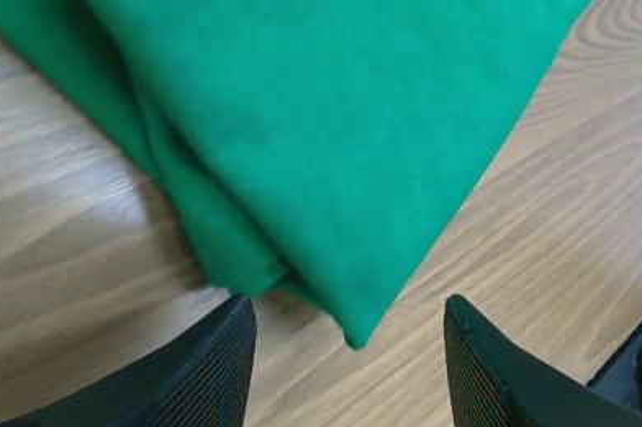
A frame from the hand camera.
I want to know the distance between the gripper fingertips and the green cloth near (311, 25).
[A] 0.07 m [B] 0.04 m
A
